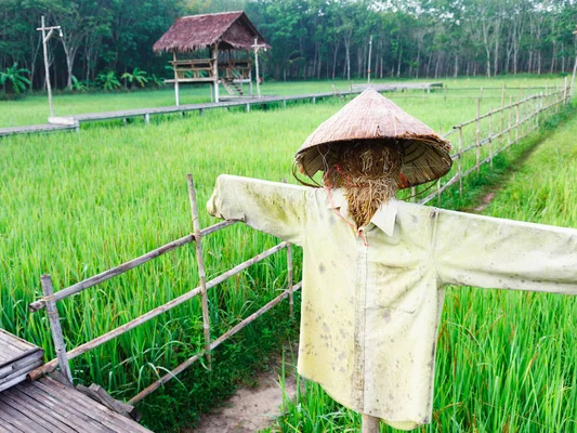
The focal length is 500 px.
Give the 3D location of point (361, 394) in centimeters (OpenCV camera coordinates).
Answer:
(22, 55, 155)

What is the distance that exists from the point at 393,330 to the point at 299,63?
134 feet

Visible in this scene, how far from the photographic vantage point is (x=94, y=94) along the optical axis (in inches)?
992

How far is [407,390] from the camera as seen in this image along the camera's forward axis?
4.84 feet

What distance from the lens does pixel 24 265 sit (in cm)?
294

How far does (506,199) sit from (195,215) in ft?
15.0

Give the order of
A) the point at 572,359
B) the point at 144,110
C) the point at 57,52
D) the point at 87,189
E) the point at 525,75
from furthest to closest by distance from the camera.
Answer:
the point at 525,75 → the point at 57,52 → the point at 144,110 → the point at 87,189 → the point at 572,359

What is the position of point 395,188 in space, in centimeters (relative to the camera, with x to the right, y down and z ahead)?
(31, -8, 147)

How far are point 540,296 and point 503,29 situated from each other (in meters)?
40.8

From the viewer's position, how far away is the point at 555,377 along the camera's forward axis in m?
1.96

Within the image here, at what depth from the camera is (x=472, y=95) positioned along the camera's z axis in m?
19.6

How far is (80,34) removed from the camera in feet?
85.0

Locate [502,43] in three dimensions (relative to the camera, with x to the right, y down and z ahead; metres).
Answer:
(16.17, -13.04, 37.98)

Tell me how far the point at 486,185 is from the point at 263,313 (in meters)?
4.74

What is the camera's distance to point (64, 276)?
2957 mm

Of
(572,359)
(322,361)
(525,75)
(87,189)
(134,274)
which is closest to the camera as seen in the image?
(322,361)

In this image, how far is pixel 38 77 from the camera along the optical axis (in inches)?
1066

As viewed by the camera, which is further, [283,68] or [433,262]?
[283,68]

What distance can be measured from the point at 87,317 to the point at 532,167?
7.25m

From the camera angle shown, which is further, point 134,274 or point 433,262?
point 134,274

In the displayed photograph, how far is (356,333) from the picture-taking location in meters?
1.51

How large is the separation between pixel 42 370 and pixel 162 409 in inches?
25.5

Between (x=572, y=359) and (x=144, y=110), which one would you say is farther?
(x=144, y=110)
